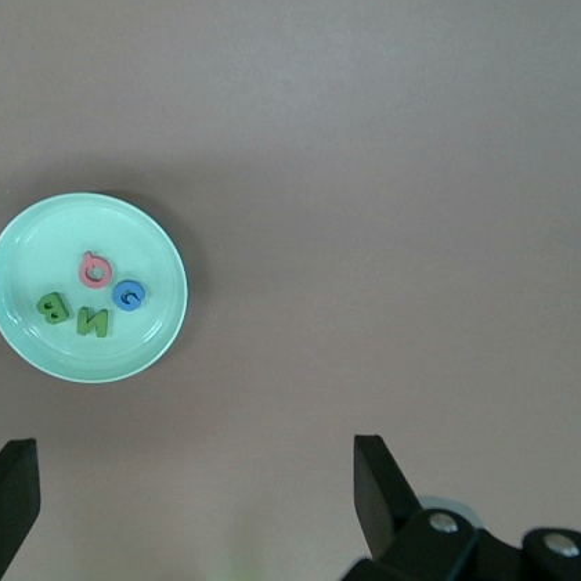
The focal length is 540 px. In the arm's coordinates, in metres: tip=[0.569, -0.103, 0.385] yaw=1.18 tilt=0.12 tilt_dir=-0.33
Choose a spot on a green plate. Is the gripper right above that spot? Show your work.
Green plate: at (14, 264)
Going straight down, the gripper lands at: (213, 221)
Error right in the image ≈ -0.200 m
Error up in the image ≈ -0.039 m
Image right, in the arm's axes = (cos(yaw), sin(yaw)) = (cos(1.18), sin(1.18)) = (0.381, 0.925)
Image up, in the arm's axes = (-sin(yaw), cos(yaw)) = (-0.925, 0.381)
Move = error right · image right + error up · image up = -0.200 · (0.381, 0.925) + (-0.039) · (-0.925, 0.381) = (-0.040, -0.200) m
New position = tip + move = (0.569, -0.103) + (-0.040, -0.200) = (0.529, -0.303) m
Distance to move = √((-0.040)² + (-0.200)²) = 0.204 m
Lined up (within 0.02 m)? 0.204 ≥ 0.02, so no
